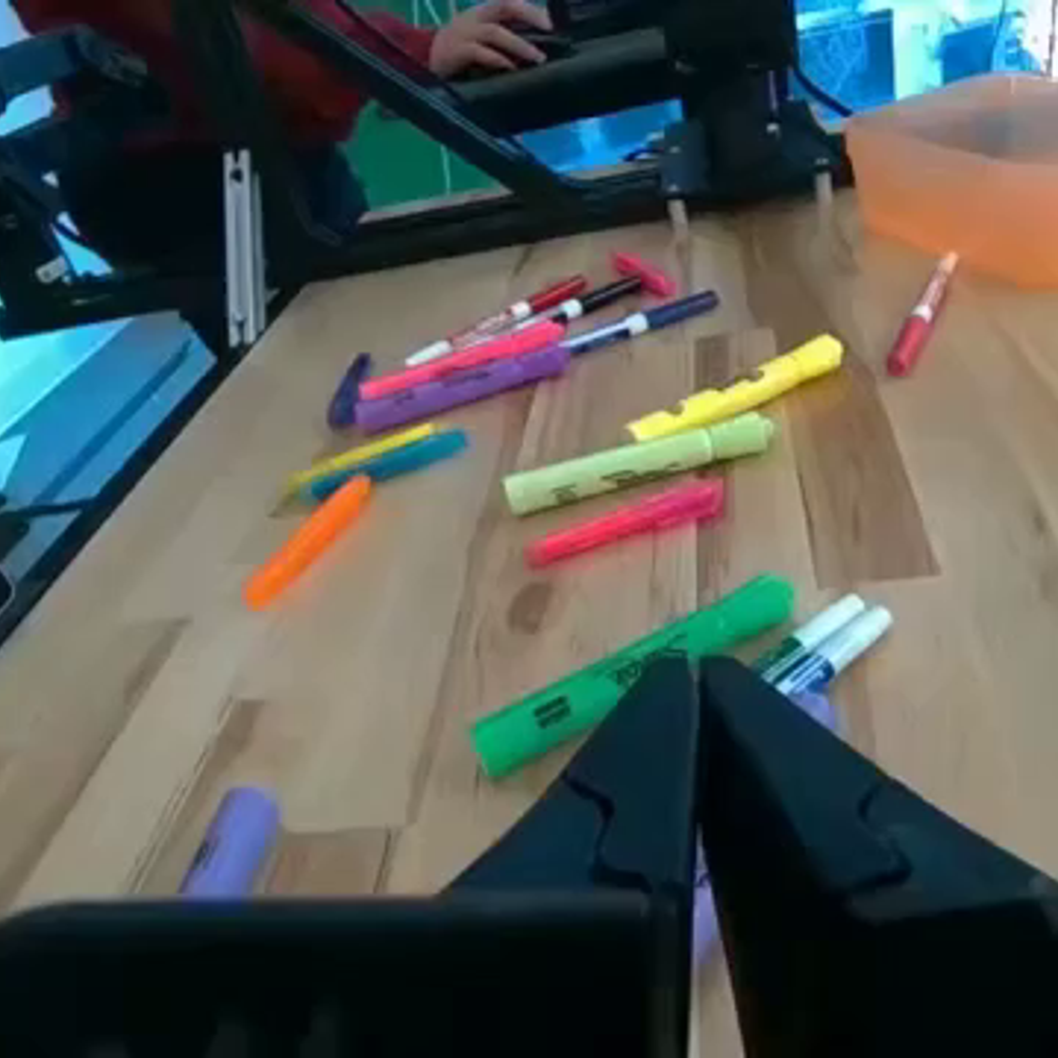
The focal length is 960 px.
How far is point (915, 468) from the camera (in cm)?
39.2
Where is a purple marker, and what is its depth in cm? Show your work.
Location: (512, 371)
Endpoints: (356, 421), (567, 355)
Apparent span = √((567 − 356)² + (421 − 355)²) = 221 px
Physical span ≈ 12.0 cm
Distance = focal length × physical span ÷ apparent span = 960 × 12.0 ÷ 221 = 52.1 cm
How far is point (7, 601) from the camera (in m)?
0.427
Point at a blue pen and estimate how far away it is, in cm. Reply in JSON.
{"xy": [439, 445], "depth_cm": 47.7}
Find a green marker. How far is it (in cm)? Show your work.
Location: (518, 733)
Endpoints: (480, 753), (791, 593)
Apparent span = √((791 − 480)² + (753 − 593)²) = 350 px
Physical span ≈ 11.7 cm
Distance = focal length × physical span ÷ apparent span = 960 × 11.7 ÷ 350 = 32.1 cm
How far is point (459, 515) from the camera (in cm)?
43.4
